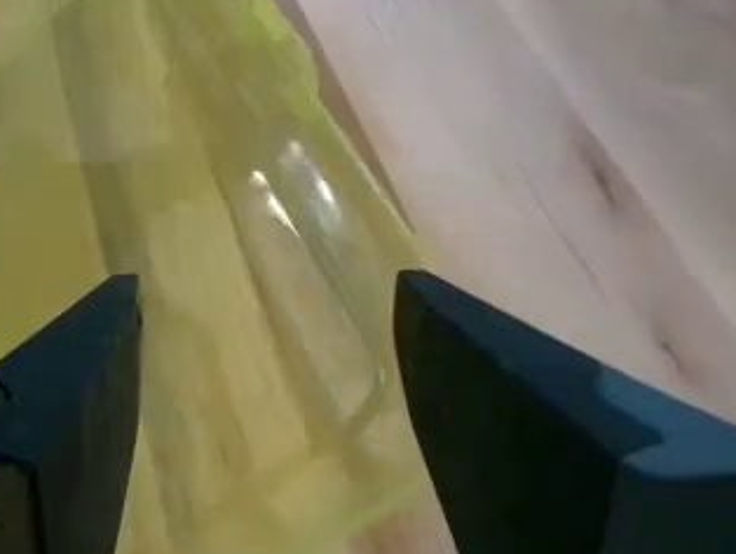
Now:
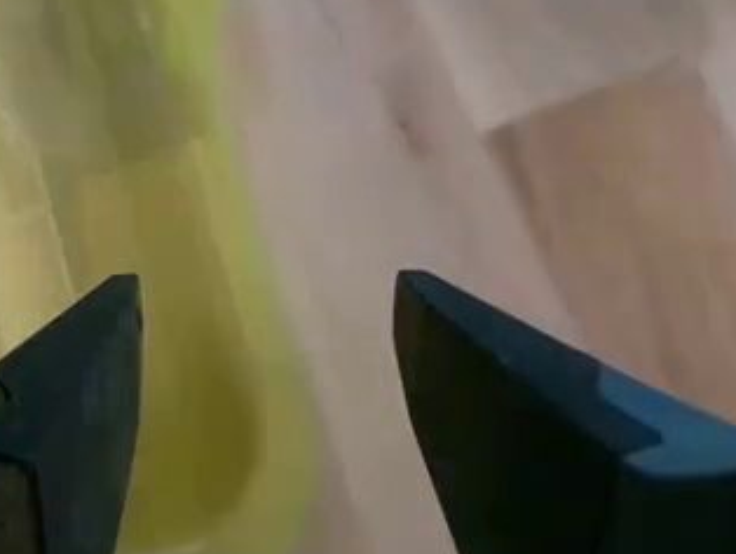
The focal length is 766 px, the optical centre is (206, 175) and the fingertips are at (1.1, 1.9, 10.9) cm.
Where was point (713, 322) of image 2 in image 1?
out of view
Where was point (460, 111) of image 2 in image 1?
[726, 327]
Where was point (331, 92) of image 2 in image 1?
[586, 318]
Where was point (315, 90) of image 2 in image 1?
[569, 317]
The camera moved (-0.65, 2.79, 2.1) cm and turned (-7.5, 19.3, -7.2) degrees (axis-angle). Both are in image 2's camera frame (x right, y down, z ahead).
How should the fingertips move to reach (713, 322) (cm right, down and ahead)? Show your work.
Same point in image 1: out of view, so can't triangulate
Depth by eye ≈ 12.2 cm
Right of the camera = (x − centre x) × depth ÷ focal length = (713 − 206) × 12.2 ÷ 766 = 8.1 cm
Down from the camera = (y − centre y) × depth ÷ focal length = (322 − 175) × 12.2 ÷ 766 = 2.3 cm
From the fingertips = (right, down, depth) − fingertips = (8.1, 2.3, 12.2) − (1.1, 1.9, 10.9) = (7.0, 0.4, 1.3) cm
Between the fingers? no
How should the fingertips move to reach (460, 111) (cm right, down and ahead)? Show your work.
Same point in image 1: (726, 327)
Lens distortion: small
Corrected for the turn = (726, 327) rotated by (7.5, -19.3, 7.2) degrees = (391, 249)
Parallax in y = 249 − 111 = 138 px
Pixels from centre = 249 − 175 = 74 px
Depth = (focal length × move down − pixels from centre × move ahead) ÷ parallax = (766 × 2.79 − 74 × 2.1) ÷ 138 = (2137.14 − 155.4) ÷ 138 = 1981.74 ÷ 138 = 14.4 cm
Right of the camera = (x − centre x) × depth ÷ focal length = (460 − 206) × 14.4 ÷ 766 = 4.8 cm
Down from the camera = (y − centre y) × depth ÷ focal length = (111 − 175) × 14.4 ÷ 766 = -1.2 cm
From the fingertips = (right, down, depth) − fingertips = (4.8, -1.2, 14.4) − (1.1, 1.9, 10.9) = (3.7, -3.1, 3.5) cm
Between the fingers? no
